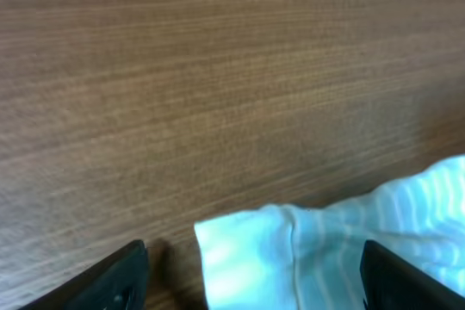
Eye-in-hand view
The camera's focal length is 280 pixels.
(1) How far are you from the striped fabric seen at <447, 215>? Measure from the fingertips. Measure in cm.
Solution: I estimate 10.3 cm.
